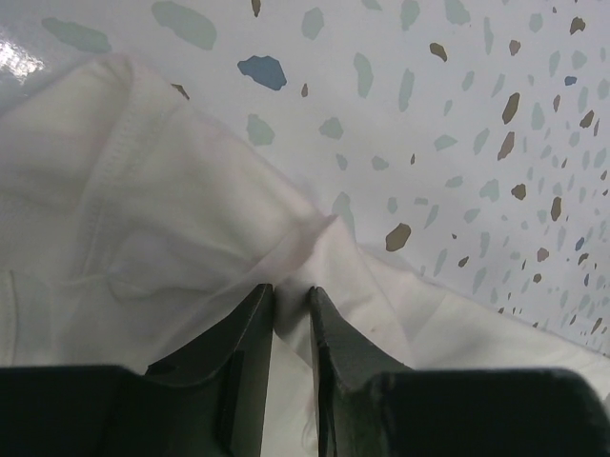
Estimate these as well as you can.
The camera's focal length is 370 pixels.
Estimate the distance between the camera and point 318,256. Report lengths in cm.
15.7

Estimate how far from the lens point 164,304 is. Report lengths in cm.
13.7

Estimate how far from the lens point 126,82 is. Report lengths in cm.
11.3

